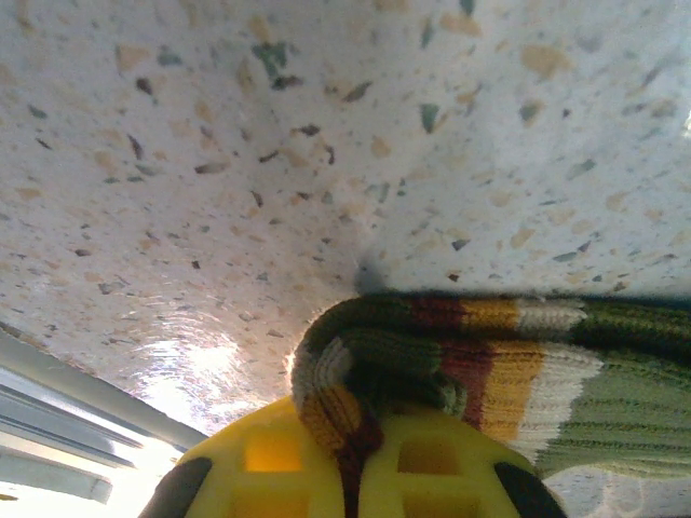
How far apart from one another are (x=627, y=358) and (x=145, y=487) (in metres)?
0.269

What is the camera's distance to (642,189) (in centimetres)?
5.4

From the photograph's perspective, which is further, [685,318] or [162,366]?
[162,366]

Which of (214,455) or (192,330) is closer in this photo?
(214,455)

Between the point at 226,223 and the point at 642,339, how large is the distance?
0.253 feet

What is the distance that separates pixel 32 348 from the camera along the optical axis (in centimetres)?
10.4

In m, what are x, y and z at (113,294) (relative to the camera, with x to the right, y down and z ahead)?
(-0.045, 0.007, 0.081)

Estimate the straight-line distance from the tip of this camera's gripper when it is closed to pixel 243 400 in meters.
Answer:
0.044

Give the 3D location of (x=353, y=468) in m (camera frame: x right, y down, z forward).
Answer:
(0.001, 0.031, 0.061)

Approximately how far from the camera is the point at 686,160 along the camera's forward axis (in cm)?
5.0

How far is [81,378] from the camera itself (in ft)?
0.394

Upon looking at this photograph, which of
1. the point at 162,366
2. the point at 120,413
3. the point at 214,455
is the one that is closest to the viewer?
the point at 214,455

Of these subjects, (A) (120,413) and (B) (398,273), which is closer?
(B) (398,273)

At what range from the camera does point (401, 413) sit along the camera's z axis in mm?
77

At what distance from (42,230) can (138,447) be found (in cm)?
14.5

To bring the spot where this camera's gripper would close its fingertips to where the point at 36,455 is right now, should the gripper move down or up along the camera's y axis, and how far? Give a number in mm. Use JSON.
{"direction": "down", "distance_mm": 55}

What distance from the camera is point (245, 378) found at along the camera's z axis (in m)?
0.110

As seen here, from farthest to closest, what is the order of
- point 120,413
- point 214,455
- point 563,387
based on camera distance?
point 120,413 → point 563,387 → point 214,455

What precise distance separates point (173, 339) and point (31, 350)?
4.3 cm

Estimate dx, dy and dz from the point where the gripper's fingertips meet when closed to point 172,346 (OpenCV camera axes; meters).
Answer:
(-0.042, -0.014, 0.005)

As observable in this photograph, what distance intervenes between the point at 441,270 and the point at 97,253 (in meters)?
0.058

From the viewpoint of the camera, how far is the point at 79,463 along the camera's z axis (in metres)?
0.204

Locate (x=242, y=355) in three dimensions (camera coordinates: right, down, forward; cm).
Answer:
(-2.4, 2.3, 9.9)

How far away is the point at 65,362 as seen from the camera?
0.109m

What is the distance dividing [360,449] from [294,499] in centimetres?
1.2

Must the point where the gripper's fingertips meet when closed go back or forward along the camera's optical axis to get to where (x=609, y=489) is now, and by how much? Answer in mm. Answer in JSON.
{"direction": "forward", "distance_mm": 96}

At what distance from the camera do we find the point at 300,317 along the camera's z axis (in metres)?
0.084
